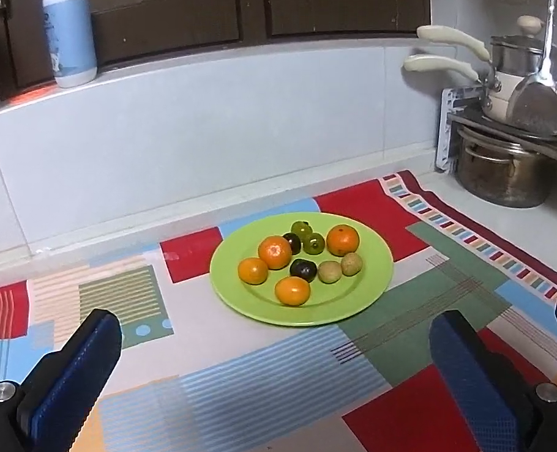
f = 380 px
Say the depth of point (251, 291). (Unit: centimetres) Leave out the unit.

41.9

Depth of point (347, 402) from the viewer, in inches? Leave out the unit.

11.7

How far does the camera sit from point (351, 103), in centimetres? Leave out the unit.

55.9

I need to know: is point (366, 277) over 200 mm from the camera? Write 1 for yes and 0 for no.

1

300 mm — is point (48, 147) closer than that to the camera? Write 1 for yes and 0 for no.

0

